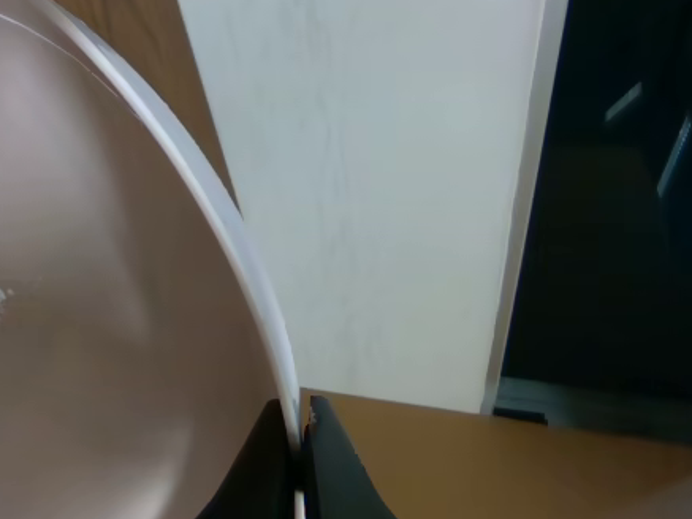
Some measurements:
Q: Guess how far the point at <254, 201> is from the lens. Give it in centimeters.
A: 67.2 centimeters
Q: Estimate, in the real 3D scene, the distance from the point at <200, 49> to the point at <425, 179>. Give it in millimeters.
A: 288 millimeters
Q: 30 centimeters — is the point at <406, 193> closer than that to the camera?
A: No
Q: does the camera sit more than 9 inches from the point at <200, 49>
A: Yes
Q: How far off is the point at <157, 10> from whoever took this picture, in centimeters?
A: 46.8 centimeters
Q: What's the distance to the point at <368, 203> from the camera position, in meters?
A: 0.646 meters
